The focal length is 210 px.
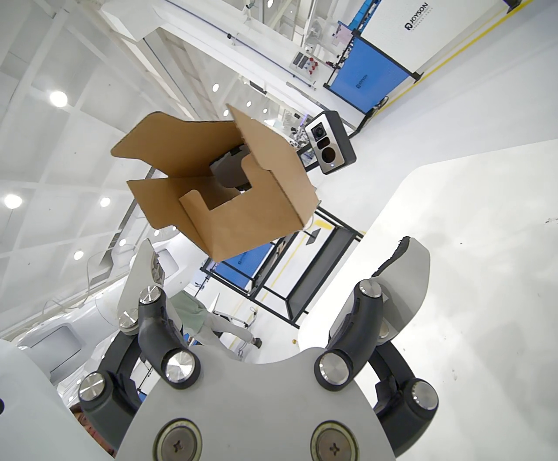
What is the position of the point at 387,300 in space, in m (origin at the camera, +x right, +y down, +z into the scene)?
(0.047, 0.027, 0.077)

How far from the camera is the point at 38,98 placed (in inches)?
91.69

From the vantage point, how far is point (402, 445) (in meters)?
0.06

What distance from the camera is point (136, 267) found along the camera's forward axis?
101 mm

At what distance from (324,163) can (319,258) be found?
1.43 m

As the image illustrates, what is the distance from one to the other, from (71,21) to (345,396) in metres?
3.97

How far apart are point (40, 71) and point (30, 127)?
68.9 centimetres

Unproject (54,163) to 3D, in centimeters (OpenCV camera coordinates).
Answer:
(-296.8, -95.7, 291.0)

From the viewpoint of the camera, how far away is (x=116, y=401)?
6.3 centimetres

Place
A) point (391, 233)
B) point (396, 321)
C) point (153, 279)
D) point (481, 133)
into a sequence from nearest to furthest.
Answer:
point (396, 321)
point (153, 279)
point (391, 233)
point (481, 133)

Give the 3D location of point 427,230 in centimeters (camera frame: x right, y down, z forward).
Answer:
(32.3, 0.2, 38.9)

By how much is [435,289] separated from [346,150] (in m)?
0.27

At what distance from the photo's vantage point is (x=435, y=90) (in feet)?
6.72

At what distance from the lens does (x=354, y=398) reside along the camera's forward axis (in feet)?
0.17

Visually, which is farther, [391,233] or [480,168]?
[391,233]

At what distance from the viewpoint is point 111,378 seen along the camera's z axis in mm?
69

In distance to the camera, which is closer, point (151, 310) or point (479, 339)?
point (151, 310)

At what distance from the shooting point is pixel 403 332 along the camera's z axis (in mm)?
327

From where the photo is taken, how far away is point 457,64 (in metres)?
1.86

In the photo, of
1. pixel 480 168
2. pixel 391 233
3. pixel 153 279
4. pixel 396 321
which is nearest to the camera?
pixel 396 321

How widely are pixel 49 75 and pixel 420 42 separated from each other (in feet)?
14.69

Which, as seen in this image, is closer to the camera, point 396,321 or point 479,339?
point 396,321

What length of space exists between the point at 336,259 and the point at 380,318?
1.38 metres
